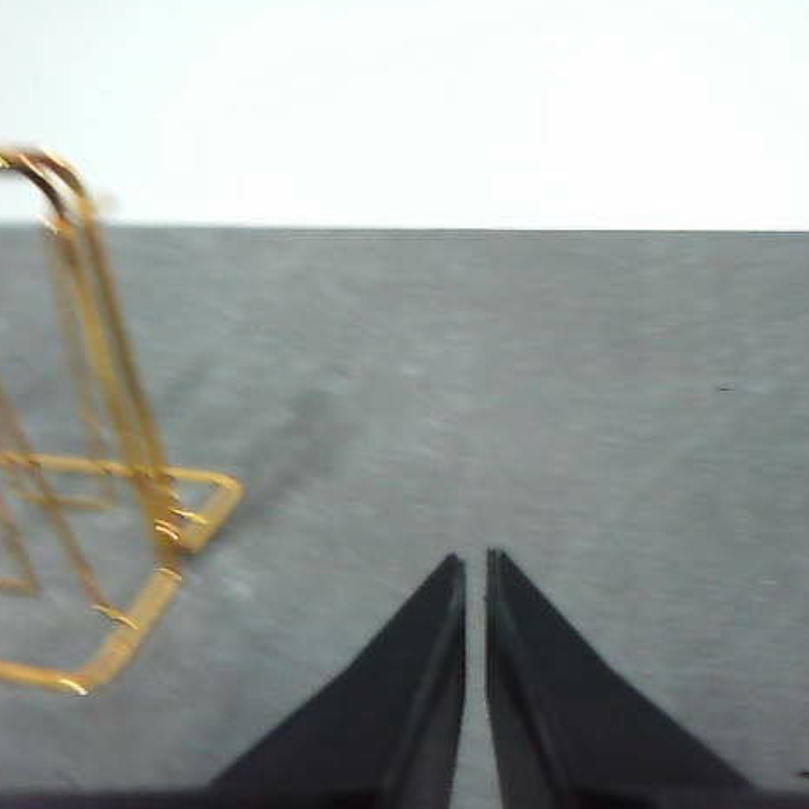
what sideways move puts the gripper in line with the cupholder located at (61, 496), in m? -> 0.202 m to the left
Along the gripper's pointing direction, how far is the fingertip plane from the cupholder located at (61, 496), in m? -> Approx. 0.237 m
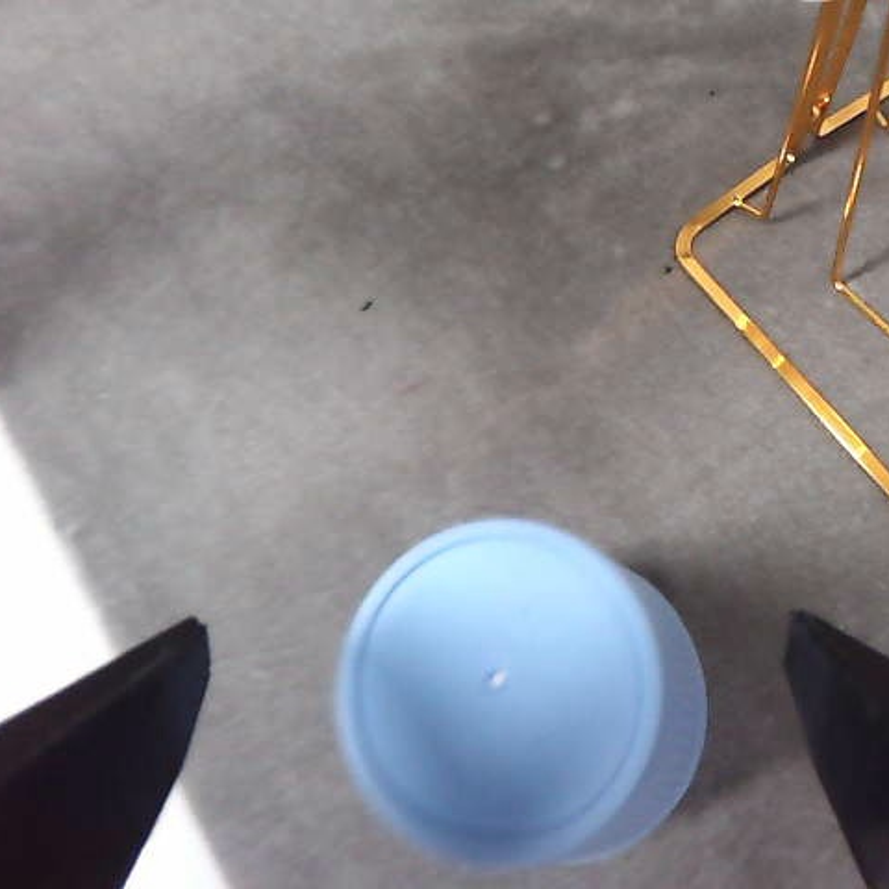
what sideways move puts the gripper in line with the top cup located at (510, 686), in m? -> 0.002 m to the right
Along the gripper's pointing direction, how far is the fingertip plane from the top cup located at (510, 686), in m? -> Approx. 0.045 m
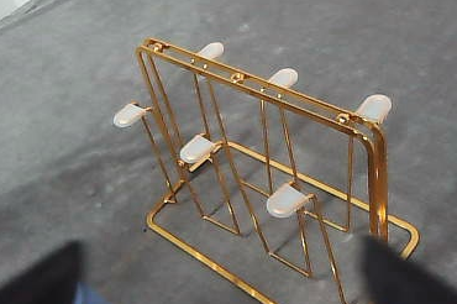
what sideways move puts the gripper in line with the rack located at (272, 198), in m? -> 0.032 m to the right
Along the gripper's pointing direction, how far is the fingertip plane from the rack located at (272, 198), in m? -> Approx. 0.200 m
